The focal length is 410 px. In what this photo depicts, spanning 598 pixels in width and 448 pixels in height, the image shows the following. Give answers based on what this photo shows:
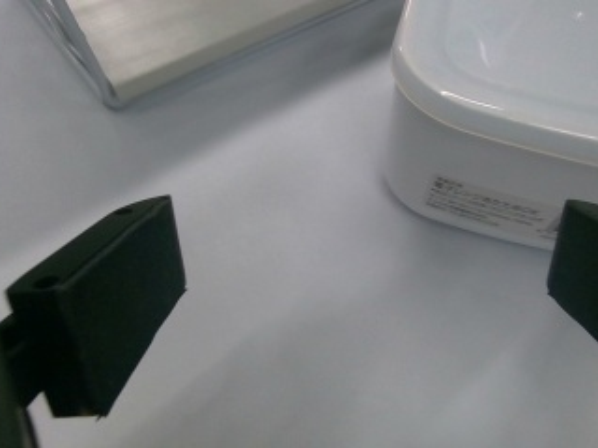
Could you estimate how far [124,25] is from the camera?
20.7cm

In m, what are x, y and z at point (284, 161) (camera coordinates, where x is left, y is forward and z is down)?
(0.006, 0.178, -0.027)

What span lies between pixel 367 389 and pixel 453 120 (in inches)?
3.38

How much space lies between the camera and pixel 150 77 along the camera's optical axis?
189 mm

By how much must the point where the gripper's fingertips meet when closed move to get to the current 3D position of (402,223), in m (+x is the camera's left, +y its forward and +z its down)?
(-0.021, 0.048, -0.007)

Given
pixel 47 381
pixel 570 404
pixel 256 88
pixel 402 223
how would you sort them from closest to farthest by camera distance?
1. pixel 47 381
2. pixel 570 404
3. pixel 402 223
4. pixel 256 88

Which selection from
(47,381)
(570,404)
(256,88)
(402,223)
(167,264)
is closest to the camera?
(47,381)

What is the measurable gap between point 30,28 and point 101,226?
21.2cm

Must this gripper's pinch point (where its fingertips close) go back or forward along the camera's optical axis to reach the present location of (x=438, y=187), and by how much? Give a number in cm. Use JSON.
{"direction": "forward", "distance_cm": 3.0}

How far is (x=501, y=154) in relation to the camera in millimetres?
118

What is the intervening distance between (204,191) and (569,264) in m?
0.132

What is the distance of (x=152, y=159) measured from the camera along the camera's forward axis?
18.0cm

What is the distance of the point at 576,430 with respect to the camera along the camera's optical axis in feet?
0.381

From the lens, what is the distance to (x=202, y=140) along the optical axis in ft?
0.607

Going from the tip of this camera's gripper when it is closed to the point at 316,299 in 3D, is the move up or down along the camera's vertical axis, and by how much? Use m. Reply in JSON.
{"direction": "down", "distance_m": 0.020}

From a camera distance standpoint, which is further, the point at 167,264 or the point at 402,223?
the point at 402,223

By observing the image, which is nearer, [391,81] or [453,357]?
[453,357]

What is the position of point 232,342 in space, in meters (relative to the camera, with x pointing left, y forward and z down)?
(0.021, 0.136, 0.039)

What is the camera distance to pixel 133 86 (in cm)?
18.8

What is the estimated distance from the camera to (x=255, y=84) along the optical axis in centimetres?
20.4

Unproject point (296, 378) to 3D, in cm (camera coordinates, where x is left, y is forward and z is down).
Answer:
(0.1, 12.9, 4.9)

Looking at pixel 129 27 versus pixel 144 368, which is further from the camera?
pixel 129 27

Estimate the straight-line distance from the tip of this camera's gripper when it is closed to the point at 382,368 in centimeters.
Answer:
4.5

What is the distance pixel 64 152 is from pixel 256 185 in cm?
8.6

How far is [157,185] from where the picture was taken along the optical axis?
172 mm
